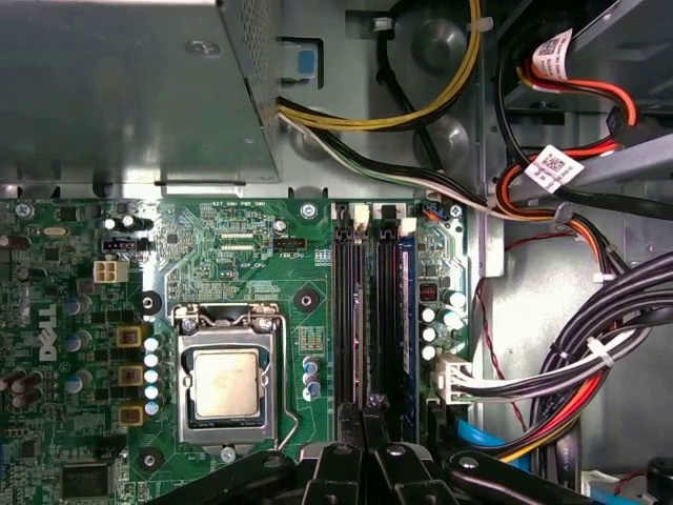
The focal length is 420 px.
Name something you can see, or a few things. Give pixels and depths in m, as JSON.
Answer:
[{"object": "green motherboard", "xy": [252, 253], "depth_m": 0.201}, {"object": "grey power supply", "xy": [117, 95], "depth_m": 0.095}, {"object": "processor socket", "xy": [227, 383], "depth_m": 0.194}]

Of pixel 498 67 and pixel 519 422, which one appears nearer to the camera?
pixel 498 67

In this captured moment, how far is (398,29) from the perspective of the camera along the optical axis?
0.708ft

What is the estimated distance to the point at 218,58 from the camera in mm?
78

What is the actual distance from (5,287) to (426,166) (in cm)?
21.2

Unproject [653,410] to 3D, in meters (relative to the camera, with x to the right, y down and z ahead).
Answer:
(0.182, 0.088, 0.236)

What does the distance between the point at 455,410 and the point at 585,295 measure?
0.105 meters

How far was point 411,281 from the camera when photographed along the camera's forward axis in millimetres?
187

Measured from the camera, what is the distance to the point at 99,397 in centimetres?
19.5

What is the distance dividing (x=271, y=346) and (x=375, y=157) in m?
0.108

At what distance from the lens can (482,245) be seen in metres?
0.217

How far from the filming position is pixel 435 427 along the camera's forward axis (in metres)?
0.188

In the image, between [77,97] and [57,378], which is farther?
[57,378]

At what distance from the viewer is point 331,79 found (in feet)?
0.703

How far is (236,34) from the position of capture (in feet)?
0.244

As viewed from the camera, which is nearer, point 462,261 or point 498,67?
point 498,67

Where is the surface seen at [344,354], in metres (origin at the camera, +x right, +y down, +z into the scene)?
(0.004, 0.046, 0.200)
